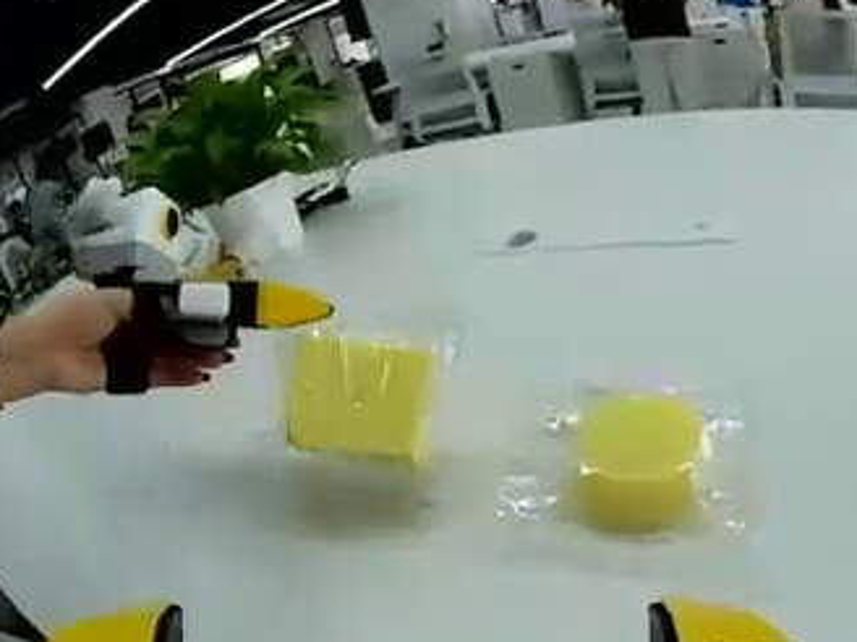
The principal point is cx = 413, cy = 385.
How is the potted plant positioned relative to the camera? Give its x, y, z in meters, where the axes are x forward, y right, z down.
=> 0.701, -0.262, -0.319
